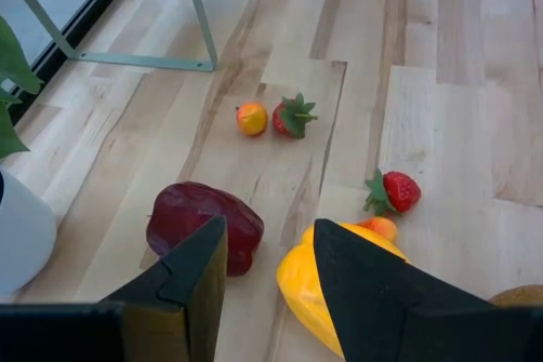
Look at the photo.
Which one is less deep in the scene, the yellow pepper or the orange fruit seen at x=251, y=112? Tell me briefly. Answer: Closer: the yellow pepper
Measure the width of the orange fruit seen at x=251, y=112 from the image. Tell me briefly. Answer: Around 0.028 m, I'd say.
